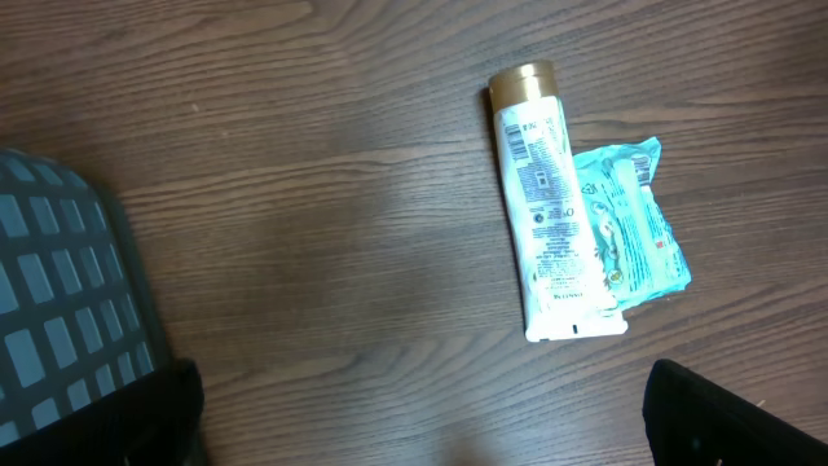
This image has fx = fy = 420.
For the teal packet to be centred across the width of the image, it must move to the left.
Toward the gold cap at (522, 83), the teal packet at (639, 251) needs a camera-frame move of 3.8 inches left, 4.7 inches up and 1.0 inches back.
